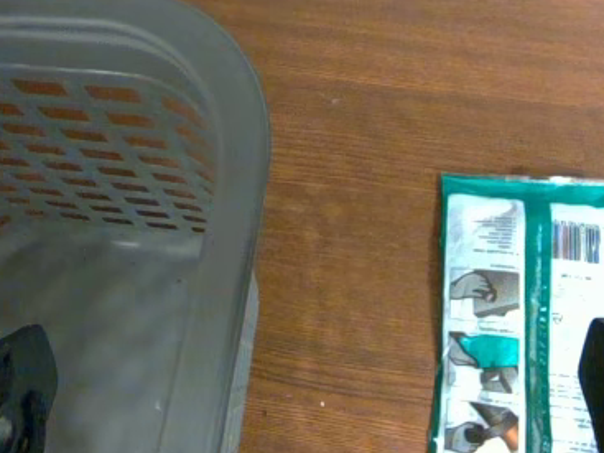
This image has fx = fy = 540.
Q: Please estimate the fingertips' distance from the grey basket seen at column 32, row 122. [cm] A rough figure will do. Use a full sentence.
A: The Euclidean distance from the gripper fingertips to the grey basket seen at column 32, row 122 is 24 centimetres.
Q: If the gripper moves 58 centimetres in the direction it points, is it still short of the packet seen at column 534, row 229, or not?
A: nope
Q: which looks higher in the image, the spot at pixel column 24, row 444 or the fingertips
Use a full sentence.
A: In the image, the fingertips appear higher than the spot at pixel column 24, row 444.
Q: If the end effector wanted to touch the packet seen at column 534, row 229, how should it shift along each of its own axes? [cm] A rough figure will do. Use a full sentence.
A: In the end effector's own frame, reaching the packet seen at column 534, row 229 takes a move of 17 centimetres to the right, 16 centimetres down and 29 centimetres forward.
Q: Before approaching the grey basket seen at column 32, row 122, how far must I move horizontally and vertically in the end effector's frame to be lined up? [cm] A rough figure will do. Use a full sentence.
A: The sideways and vertical offset from the gripper's axis to the grey basket seen at column 32, row 122 is 15 centimetres to the left and 3 centimetres down.
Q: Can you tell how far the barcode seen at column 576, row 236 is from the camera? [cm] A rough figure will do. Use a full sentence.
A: In camera coordinates, the barcode seen at column 576, row 236 has a depth of 42 centimetres.
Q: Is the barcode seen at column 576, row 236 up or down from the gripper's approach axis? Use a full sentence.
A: In the tool frame, pointing straight at the barcode seen at column 576, row 236 requires the gripper to move down.
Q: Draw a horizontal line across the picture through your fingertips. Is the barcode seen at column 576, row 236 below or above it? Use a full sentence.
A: The barcode seen at column 576, row 236 appears above the fingertips in the picture.
